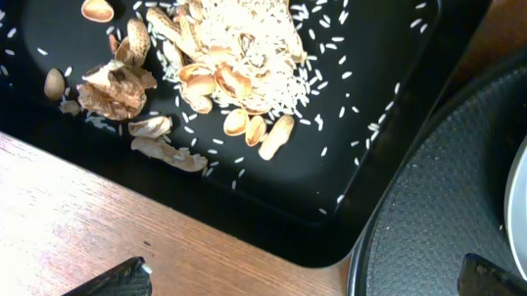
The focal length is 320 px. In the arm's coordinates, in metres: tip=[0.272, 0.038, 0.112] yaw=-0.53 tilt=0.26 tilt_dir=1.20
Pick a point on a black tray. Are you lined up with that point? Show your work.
Black tray: pixel (292, 185)
Spot straight below the gripper: (313, 175)
Gap right in the picture ~ -0.014 m
Gap up in the picture ~ -0.008 m
Picture right, in the arm's axes = (cos(yaw), sin(yaw)) = (cos(-0.53), sin(-0.53)) = (0.863, -0.506)
Picture up, in the arm's axes = (-sin(yaw), cos(yaw)) = (0.506, 0.863)
Move = gap right * picture right + gap up * picture up = -0.014 * (0.863, -0.506) + (-0.008) * (0.506, 0.863) = (-0.016, 0.000) m
Goal = tip + move = (0.272, 0.038) + (-0.016, 0.000) = (0.256, 0.038) m
Distance to move = sqrt((-0.016)**2 + 0.000**2) = 0.016 m
Lined up (within 0.02 m)? 0.016 < 0.02, so yes
